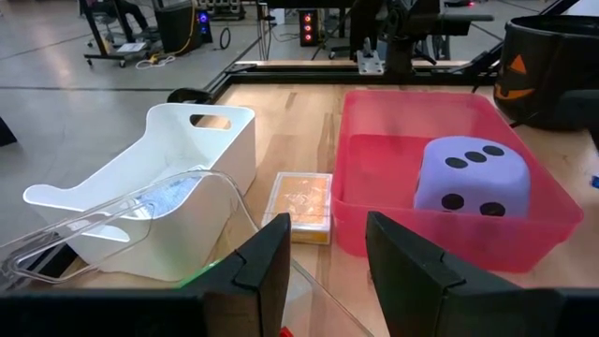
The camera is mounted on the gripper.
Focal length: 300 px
What lateral offset do the fingertips have to make up to be aligned with the lilac die? Right 12.4 centimeters.
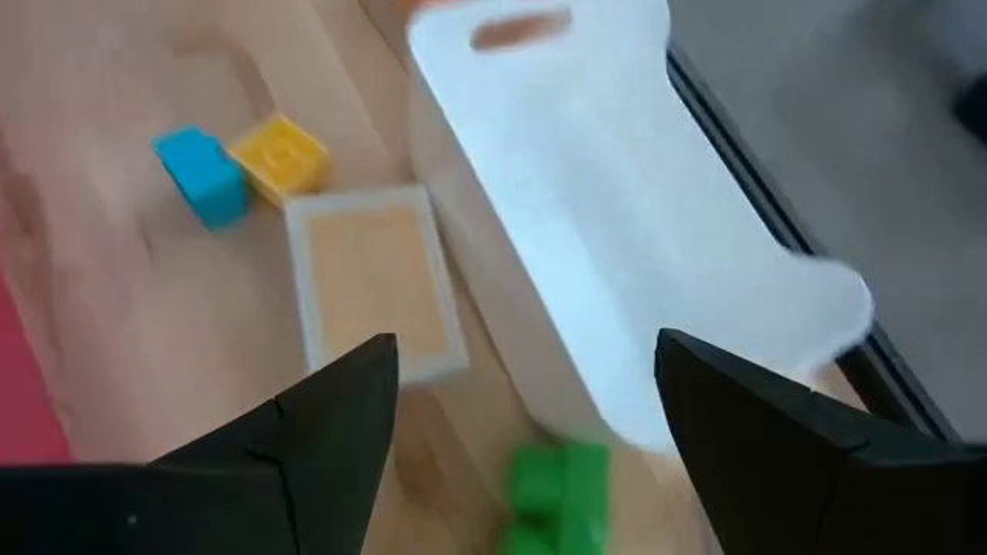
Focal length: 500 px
What lateral offset do the fingertips have to make up to be aligned with the blue brick at pixel (207, 174)? Left 13.0 centimeters.
